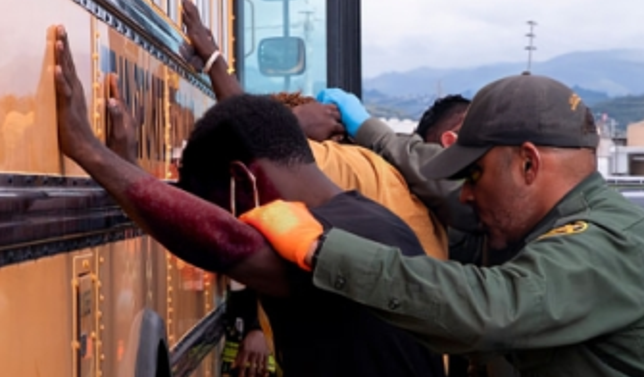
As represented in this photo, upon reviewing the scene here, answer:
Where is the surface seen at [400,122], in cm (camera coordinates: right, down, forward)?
(67, -56, 1385)

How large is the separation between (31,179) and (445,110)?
3243 mm

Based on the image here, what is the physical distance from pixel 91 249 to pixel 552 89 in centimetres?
89

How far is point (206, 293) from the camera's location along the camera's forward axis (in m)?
5.69

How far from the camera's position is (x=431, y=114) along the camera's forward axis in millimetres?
5513

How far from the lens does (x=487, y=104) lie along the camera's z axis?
2.93 m

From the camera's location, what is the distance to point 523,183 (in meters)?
2.94

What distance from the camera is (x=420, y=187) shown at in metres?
5.09

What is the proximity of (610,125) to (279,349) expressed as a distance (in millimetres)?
75642

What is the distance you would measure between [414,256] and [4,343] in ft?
2.65

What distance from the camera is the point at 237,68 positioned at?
24.0ft

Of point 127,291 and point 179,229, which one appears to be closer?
point 179,229

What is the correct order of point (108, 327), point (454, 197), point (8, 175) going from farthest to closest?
point (454, 197), point (108, 327), point (8, 175)

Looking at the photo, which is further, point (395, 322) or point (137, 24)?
point (137, 24)

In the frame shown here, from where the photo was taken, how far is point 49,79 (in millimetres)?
2614

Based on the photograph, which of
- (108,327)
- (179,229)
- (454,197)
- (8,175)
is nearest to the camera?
(8,175)

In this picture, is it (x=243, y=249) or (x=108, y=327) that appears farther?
(x=108, y=327)

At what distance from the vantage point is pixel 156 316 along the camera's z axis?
3931 mm

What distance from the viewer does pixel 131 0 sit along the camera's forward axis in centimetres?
365

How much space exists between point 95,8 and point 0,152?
920 mm

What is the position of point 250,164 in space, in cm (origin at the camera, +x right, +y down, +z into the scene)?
(-13, -4, 293)

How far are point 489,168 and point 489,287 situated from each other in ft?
1.17

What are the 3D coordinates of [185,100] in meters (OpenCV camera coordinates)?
(-0.41, -0.26, 4.86)
